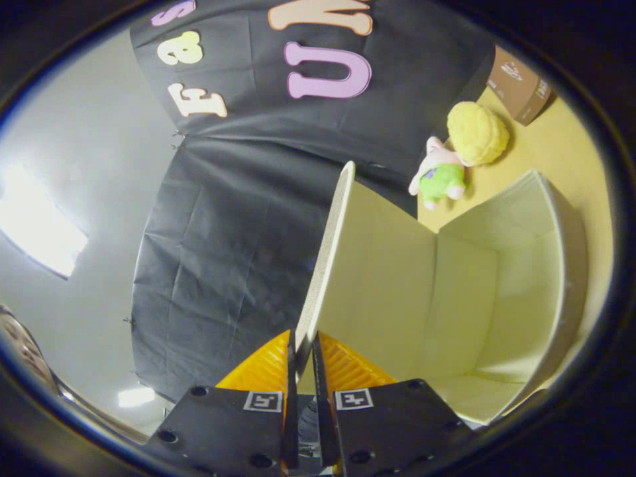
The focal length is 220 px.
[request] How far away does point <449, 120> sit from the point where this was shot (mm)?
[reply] Roughly 383 millimeters
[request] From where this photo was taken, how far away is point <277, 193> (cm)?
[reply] Roughly 93.5 centimeters
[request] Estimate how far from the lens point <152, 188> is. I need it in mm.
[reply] Roughly 848 millimeters
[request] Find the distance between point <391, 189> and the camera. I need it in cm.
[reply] Roughly 95.4 centimeters
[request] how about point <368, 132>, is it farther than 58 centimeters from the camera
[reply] Yes
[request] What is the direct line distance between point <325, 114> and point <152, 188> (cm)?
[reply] Roughly 91.7 centimeters
